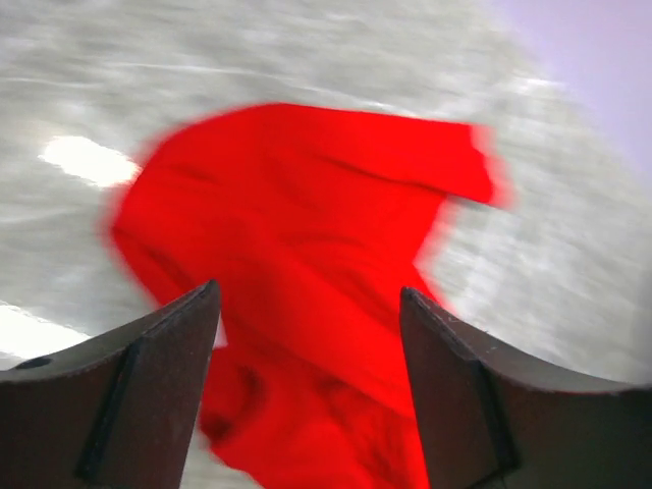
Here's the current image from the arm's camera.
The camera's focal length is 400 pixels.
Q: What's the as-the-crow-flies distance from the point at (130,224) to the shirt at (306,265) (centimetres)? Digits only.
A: 13.1
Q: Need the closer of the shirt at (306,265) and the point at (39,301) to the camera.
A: point at (39,301)
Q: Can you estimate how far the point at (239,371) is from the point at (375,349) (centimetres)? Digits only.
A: 11.2
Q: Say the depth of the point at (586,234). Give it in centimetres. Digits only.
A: 49.7
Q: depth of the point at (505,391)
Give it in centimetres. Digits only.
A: 6.2
